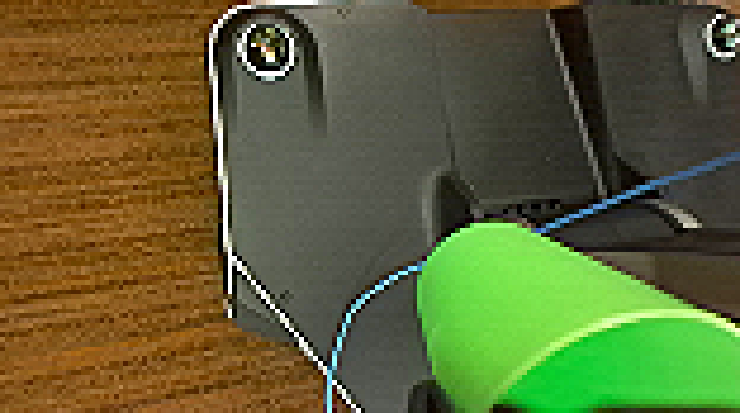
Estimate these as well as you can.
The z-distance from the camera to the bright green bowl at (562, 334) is 10 centimetres.
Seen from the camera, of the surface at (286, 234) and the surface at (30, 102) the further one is the surface at (30, 102).
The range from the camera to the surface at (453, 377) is 12 centimetres.
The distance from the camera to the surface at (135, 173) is 65 centimetres.
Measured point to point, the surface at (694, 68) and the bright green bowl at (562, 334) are 58 centimetres apart.
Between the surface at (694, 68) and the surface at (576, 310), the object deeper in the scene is the surface at (694, 68).
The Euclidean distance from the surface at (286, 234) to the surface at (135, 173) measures 39 centimetres.
